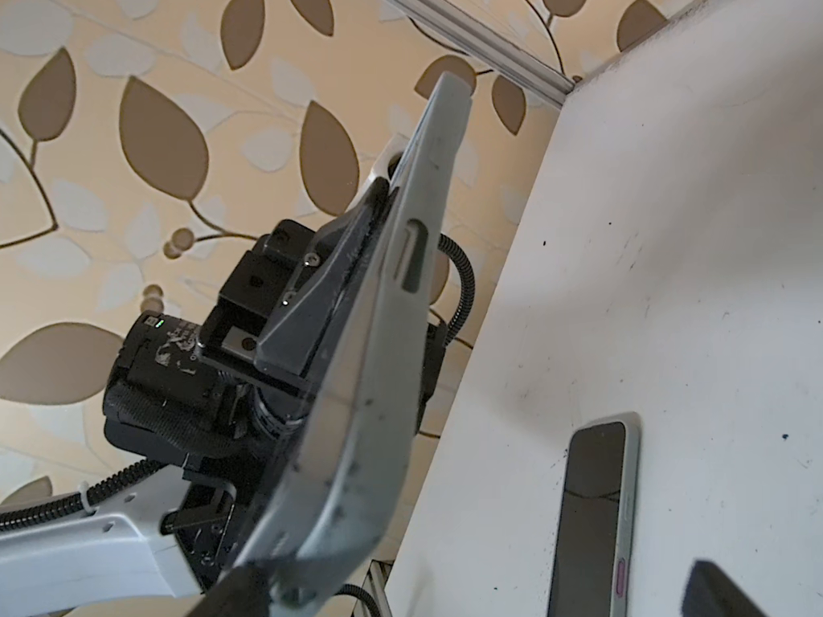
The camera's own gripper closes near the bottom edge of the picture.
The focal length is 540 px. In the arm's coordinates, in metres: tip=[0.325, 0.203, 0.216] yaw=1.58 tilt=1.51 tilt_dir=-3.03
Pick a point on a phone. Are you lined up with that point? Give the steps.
Phone: pixel (590, 574)
Spot straight below the gripper: (467, 594)
Error right in the image ≈ -0.177 m (measured in the arm's xy plane; from this camera angle, the point appears right of the landing spot)
Error up in the image ≈ 0.151 m
Image right, in the arm's axes = (cos(yaw), sin(yaw)) = (cos(1.58), sin(1.58)) = (-0.009, 1.000)
Image up, in the arm's axes = (-sin(yaw), cos(yaw)) = (-1.000, -0.009)
Move = error right · image right + error up · image up = -0.177 · (-0.009, 1.000) + 0.151 · (-1.000, -0.009) = (-0.149, -0.178) m
Goal = tip + move = (0.325, 0.203) + (-0.149, -0.178) = (0.176, 0.025) m
Distance to move = √((-0.149)² + (-0.178)²) = 0.232 m
Lined up (within 0.02 m)? 0.232 ≥ 0.02, so no
